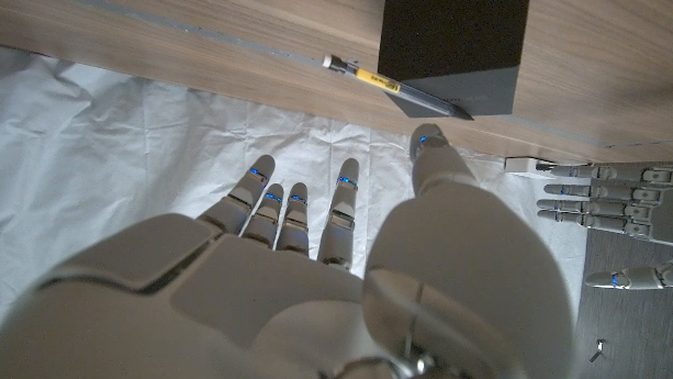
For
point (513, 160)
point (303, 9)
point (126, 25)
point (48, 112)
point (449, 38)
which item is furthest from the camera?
point (513, 160)

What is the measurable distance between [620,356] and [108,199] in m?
2.41

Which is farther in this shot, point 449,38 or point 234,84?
point 234,84

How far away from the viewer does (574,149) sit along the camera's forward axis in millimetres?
599

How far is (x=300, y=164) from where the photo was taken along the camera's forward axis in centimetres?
58.3

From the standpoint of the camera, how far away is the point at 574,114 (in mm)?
394

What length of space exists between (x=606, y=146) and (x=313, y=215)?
668 mm

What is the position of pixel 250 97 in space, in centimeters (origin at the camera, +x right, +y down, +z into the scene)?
(-18.3, -18.2, 51.8)

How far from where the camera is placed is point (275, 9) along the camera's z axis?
23.9 cm

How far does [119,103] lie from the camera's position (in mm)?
495

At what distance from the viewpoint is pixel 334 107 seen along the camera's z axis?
51.2cm

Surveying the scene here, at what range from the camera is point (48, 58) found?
1.439 feet

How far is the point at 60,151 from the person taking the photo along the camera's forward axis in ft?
1.52

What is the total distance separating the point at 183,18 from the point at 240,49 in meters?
0.07

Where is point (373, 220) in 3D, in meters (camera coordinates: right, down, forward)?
(0.100, 0.077, 0.653)

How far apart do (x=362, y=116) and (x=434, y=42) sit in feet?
1.31

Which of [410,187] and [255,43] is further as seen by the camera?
[410,187]

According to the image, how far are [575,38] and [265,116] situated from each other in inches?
19.79

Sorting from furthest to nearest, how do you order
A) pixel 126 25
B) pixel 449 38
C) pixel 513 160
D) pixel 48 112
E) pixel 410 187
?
pixel 513 160, pixel 410 187, pixel 48 112, pixel 126 25, pixel 449 38

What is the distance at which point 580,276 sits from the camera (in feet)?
2.85

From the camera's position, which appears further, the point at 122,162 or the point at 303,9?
the point at 122,162

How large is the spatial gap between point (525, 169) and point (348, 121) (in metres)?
0.58

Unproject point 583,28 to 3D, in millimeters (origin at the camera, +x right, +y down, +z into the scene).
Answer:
(212, -128, 214)
